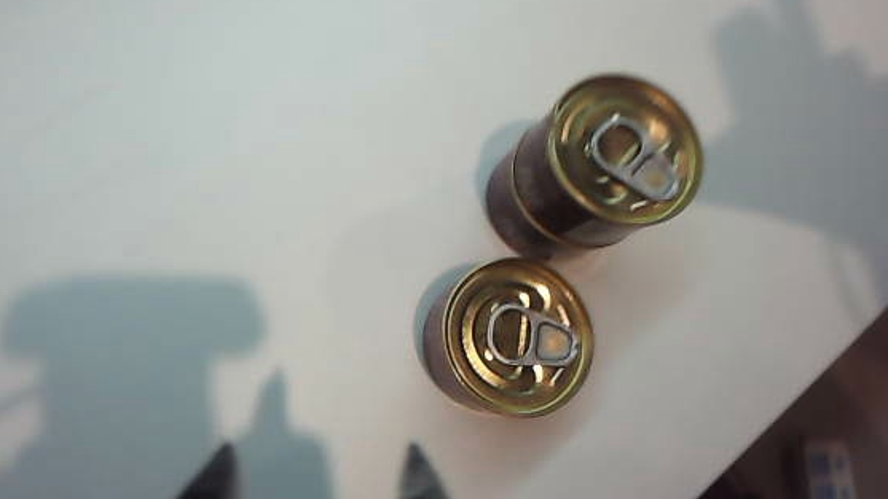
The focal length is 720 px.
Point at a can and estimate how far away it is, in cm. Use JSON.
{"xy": [507, 346], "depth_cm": 25.0}
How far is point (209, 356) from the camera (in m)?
0.266
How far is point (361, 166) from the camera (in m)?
0.300
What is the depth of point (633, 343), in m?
0.295
